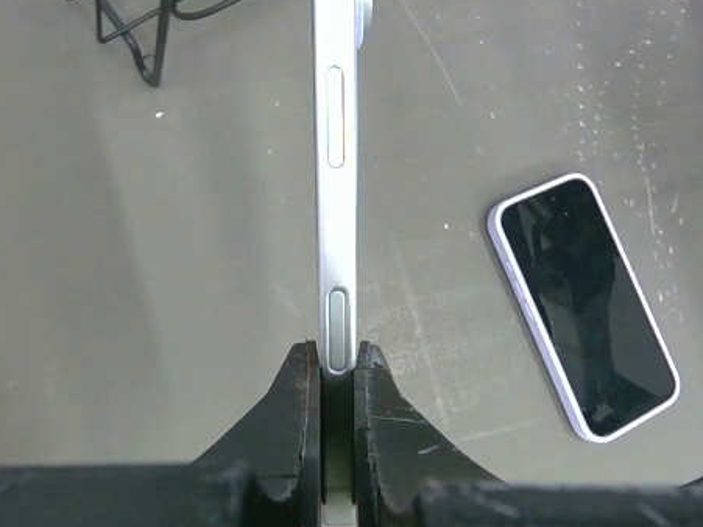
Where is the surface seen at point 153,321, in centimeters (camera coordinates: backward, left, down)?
(-29.8, 9.8, 2.9)

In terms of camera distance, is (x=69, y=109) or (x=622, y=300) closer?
(x=69, y=109)

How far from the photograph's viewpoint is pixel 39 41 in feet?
0.999

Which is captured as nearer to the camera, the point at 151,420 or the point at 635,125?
the point at 151,420

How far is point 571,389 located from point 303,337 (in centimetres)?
15.8

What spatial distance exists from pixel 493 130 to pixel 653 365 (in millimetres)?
172

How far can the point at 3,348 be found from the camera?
276mm

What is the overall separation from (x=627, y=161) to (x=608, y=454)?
0.612 feet

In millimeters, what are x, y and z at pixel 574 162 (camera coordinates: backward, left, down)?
(-388, -141, -63)

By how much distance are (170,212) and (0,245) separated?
0.264 ft

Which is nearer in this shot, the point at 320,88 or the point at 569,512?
the point at 569,512

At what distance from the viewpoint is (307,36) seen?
349 mm

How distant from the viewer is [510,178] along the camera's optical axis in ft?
1.223

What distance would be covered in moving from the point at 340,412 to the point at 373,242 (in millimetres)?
244

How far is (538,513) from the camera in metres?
0.033

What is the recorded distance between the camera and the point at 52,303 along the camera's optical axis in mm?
286

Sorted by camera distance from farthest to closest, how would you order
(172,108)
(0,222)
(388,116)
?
(388,116) > (172,108) > (0,222)

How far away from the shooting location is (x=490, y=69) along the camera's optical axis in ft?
1.251

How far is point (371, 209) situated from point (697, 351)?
23.4 centimetres

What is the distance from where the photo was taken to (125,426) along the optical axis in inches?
11.27

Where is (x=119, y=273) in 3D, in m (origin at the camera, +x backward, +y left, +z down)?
(-0.297, 0.115, 0.005)

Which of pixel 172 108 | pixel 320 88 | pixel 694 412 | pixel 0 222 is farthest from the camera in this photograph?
pixel 694 412

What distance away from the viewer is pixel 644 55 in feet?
1.377
